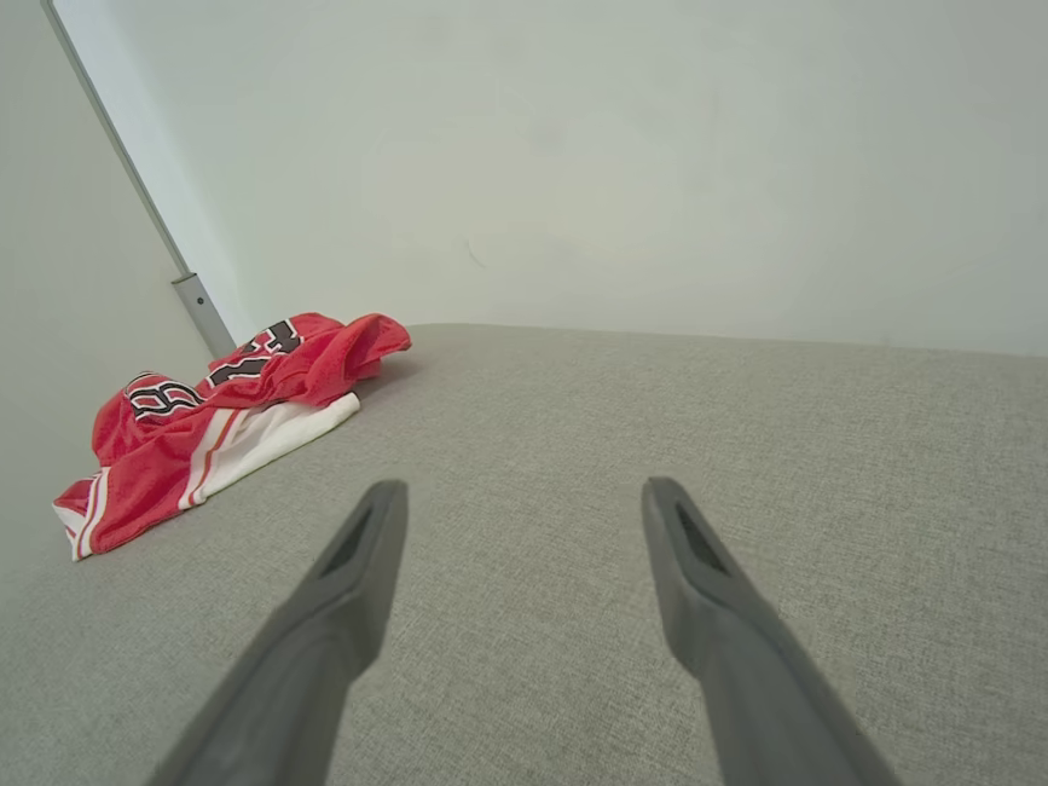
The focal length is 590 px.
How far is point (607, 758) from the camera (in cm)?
17.1
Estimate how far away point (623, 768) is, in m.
0.168
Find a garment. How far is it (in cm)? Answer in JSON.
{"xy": [209, 423], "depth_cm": 37.5}
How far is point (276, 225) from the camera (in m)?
0.885
